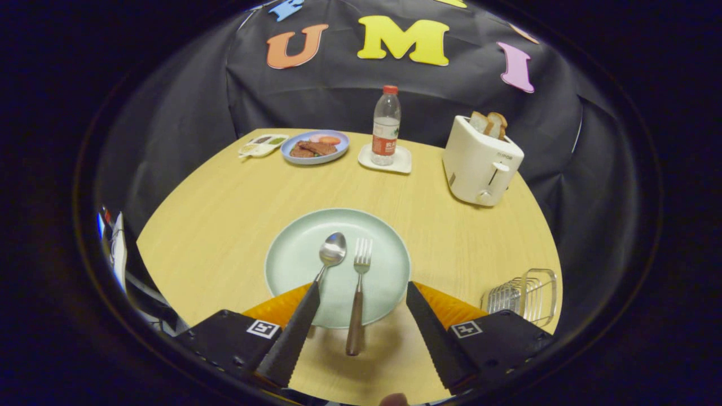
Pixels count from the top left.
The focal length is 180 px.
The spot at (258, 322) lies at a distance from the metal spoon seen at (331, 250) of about 7.6 inches.
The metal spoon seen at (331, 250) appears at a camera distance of 10.1 inches.
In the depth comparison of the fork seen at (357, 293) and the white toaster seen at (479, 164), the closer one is the fork.
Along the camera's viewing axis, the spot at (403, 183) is 16.1 inches out.
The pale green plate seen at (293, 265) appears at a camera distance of 9.3 inches.
